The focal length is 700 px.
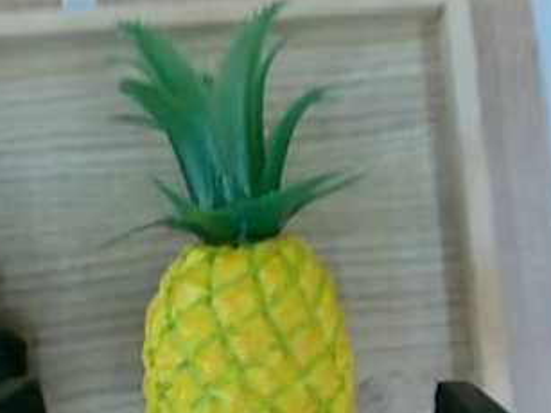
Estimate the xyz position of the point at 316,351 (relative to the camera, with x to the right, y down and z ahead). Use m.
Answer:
(0.011, 0.038, 0.180)

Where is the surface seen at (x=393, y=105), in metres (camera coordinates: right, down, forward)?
(0.041, -0.035, 0.236)

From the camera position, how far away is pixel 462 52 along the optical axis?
22.2cm

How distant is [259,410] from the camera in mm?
173

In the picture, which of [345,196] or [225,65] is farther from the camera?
[345,196]

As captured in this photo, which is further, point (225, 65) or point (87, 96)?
point (87, 96)

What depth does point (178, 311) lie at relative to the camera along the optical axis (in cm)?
18.3

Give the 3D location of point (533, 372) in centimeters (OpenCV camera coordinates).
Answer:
(8.9, 5.8, 23.4)

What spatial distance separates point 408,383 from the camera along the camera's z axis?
22.8 cm

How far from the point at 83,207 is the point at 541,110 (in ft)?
0.533

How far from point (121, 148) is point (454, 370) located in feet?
0.441

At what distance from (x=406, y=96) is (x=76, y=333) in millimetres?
136

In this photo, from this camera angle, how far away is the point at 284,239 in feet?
0.635

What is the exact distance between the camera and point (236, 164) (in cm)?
19.3

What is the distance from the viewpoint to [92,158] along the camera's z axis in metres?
0.239

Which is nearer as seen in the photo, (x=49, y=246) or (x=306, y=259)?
(x=306, y=259)

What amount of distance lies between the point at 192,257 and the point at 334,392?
52mm

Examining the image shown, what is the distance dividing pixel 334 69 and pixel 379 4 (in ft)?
0.087

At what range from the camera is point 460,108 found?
0.721 feet

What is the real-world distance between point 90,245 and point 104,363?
4.0 cm

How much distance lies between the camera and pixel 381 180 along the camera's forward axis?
9.23 inches
